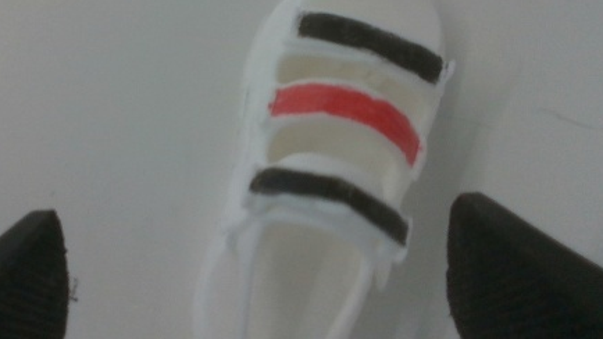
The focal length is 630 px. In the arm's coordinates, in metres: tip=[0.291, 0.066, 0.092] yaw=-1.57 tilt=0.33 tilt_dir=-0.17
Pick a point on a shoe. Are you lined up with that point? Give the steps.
Shoe: at (334, 132)
Going straight down, the gripper lands at: (254, 215)
Offset right in the image ≈ 0.020 m
Offset up in the image ≈ 0.018 m
Image right, in the arm's axes = (cos(yaw), sin(yaw)) = (cos(-1.57), sin(-1.57)) = (0.001, -1.000)
Image up, in the arm's axes = (-sin(yaw), cos(yaw)) = (1.000, 0.001)
Move = offset right × image right + offset up × image up = 0.020 × (0.001, -1.000) + 0.018 × (1.000, 0.001) = (0.018, -0.020) m
New position = tip + move = (0.291, 0.066) + (0.018, -0.020) = (0.309, 0.046) m
Distance to move = √(0.018² + (-0.020)²) = 0.027 m
Lined up (within 0.02 m)? 0.027 ≥ 0.02, so no
